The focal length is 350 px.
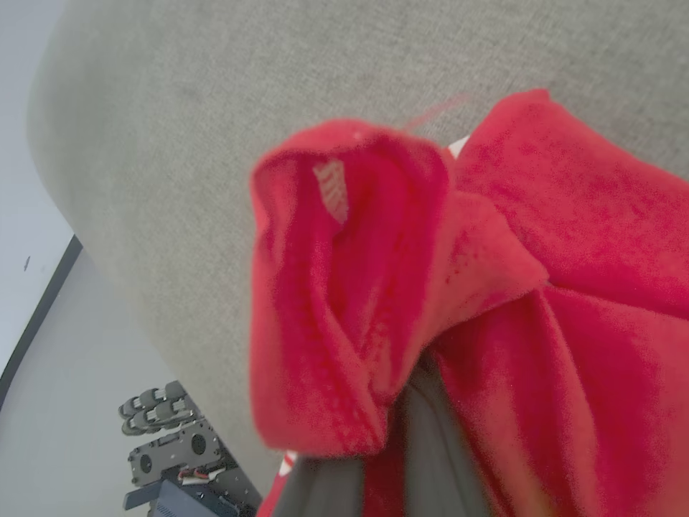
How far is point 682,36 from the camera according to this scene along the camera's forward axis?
8.3cm

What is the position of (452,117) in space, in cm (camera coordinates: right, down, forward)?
(3.5, -4.6, 11.2)

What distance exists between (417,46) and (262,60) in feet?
0.240

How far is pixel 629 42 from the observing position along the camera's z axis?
0.293ft

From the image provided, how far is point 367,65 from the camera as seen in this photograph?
0.425 ft

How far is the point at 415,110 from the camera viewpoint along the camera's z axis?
0.119 metres

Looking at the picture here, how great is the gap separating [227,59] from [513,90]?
0.133 meters

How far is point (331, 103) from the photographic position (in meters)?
0.137

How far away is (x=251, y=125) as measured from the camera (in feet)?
0.521

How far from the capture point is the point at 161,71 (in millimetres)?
197

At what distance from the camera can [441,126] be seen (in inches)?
4.50

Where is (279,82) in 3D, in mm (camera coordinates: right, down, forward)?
(-27, -74, 152)

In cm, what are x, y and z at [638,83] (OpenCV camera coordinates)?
(8.0, -4.8, 8.7)

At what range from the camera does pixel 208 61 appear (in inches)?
6.97

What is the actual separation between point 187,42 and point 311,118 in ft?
0.326

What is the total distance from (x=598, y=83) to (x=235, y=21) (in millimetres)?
158

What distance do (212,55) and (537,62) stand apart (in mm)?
149

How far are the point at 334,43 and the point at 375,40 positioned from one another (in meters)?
0.018
